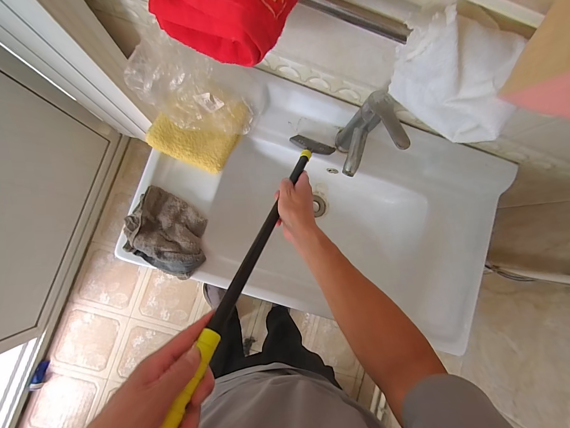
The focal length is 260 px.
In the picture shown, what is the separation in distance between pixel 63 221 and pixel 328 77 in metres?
1.289

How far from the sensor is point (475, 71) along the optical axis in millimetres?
280

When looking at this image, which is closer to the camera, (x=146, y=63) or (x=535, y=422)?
(x=146, y=63)

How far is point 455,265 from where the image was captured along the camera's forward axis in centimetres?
62.2

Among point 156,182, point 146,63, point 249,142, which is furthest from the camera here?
point 249,142

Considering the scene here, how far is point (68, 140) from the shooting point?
3.416ft

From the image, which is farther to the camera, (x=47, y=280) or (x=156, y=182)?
(x=47, y=280)

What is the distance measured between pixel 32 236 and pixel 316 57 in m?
1.319

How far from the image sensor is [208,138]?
55.1 centimetres

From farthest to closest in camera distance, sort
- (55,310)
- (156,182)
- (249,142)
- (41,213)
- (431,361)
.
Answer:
(55,310) > (41,213) > (249,142) > (156,182) > (431,361)

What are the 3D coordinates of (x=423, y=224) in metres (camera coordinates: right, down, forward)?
(0.343, 0.025, 0.644)

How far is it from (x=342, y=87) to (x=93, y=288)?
144.7 cm

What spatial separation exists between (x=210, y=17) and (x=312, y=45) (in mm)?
239

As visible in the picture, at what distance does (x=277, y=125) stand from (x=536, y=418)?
941 millimetres

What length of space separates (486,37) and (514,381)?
0.872 meters

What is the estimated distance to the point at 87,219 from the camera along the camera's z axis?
4.058ft

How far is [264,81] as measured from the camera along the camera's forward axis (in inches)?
21.62

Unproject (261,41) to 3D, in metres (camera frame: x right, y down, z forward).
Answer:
(-0.024, -0.175, 0.265)

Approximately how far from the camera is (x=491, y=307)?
31.54 inches

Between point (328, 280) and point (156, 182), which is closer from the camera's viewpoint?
point (328, 280)

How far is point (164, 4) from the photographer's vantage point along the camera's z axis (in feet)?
0.915

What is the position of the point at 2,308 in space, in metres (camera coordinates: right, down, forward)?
(-1.139, 0.379, 1.048)

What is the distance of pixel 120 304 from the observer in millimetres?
1283
